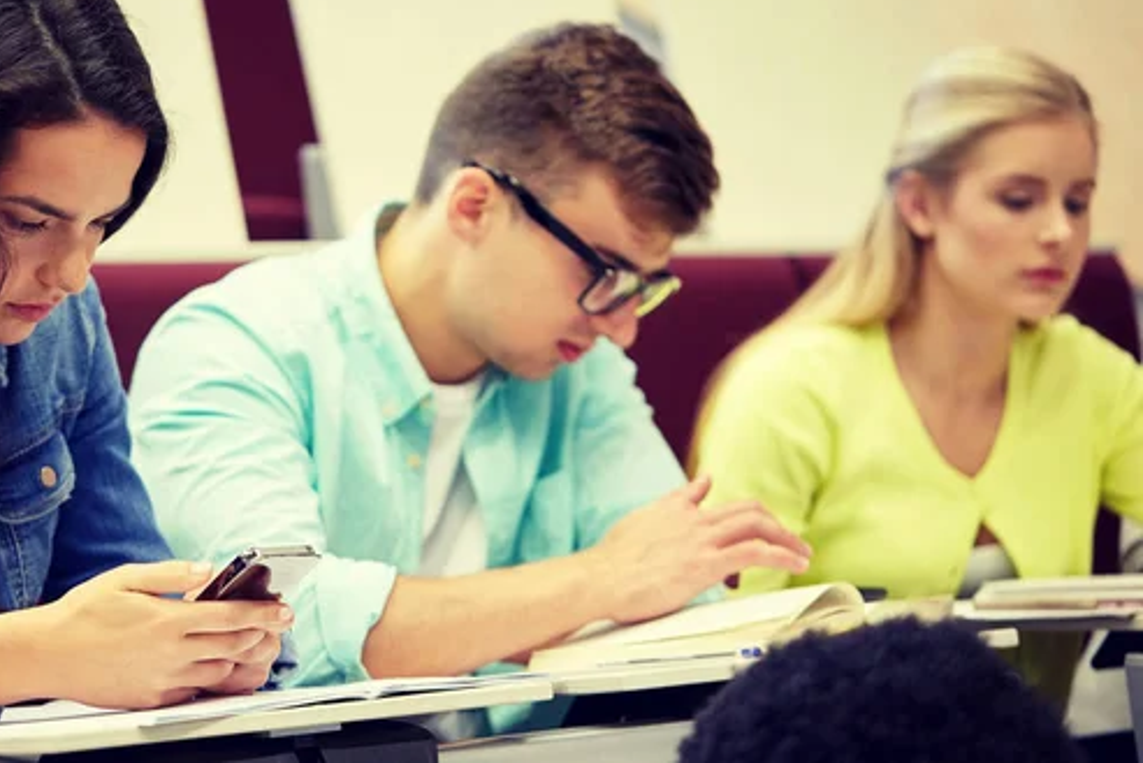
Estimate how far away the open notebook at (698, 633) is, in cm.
195.3
